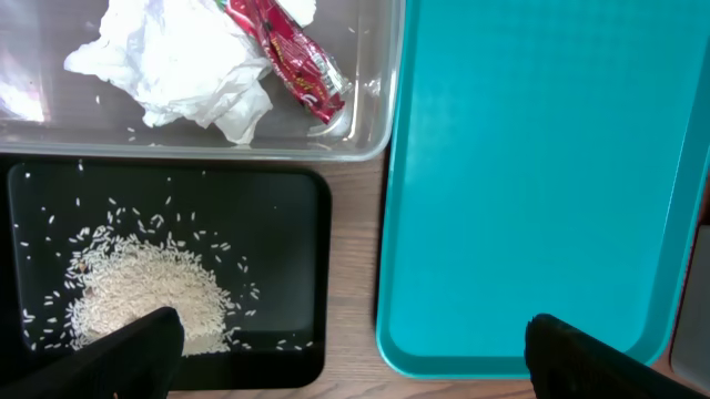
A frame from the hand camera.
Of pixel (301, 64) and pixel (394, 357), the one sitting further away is pixel (394, 357).
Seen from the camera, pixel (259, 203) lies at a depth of 12.2 inches.
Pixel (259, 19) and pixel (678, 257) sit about 17.2 inches from each other.
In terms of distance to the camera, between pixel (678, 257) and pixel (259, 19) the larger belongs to pixel (678, 257).
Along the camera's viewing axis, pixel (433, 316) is 13.6 inches out.
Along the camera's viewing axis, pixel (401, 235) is 13.0 inches out.
